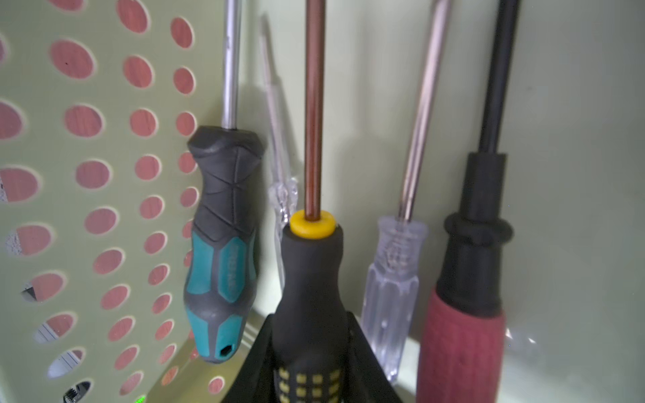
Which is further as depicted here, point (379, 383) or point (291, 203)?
point (291, 203)

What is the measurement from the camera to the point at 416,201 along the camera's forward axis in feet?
0.250

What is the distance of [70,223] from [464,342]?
0.122 meters

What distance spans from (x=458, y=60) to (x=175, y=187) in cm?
10.8

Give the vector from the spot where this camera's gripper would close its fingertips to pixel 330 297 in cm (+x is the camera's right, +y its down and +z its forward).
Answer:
(0.4, -2.3, -2.7)

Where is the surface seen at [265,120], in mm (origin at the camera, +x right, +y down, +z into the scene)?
(-20, -30, 93)

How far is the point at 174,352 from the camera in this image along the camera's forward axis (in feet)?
0.382

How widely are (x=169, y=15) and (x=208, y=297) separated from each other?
99mm

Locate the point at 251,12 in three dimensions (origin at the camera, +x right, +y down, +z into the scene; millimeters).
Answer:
(-24, -65, 84)

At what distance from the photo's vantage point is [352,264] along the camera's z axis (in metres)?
0.092

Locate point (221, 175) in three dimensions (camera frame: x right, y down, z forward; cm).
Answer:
(-3.6, -0.8, 8.6)

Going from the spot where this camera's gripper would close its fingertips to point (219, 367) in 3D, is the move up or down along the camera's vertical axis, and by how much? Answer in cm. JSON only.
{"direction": "down", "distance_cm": 4.3}

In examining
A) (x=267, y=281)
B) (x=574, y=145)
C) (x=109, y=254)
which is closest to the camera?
(x=574, y=145)

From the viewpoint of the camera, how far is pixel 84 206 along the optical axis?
2.80 inches

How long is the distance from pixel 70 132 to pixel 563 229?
14.1 centimetres

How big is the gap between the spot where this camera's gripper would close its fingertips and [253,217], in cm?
5.2

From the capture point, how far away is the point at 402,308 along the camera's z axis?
0.083 meters

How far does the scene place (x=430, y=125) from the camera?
0.227 feet

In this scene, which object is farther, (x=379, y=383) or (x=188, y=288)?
(x=188, y=288)

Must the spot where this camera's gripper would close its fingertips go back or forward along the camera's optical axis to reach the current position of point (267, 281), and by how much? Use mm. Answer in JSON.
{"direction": "forward", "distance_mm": 20}

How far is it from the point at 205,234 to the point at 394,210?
0.242ft

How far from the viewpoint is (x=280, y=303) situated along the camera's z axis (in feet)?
0.233

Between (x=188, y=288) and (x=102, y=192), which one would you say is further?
(x=188, y=288)

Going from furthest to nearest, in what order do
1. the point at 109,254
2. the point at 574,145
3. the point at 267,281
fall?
the point at 267,281 > the point at 109,254 > the point at 574,145

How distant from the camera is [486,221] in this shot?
61 mm

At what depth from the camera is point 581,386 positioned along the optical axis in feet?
0.229
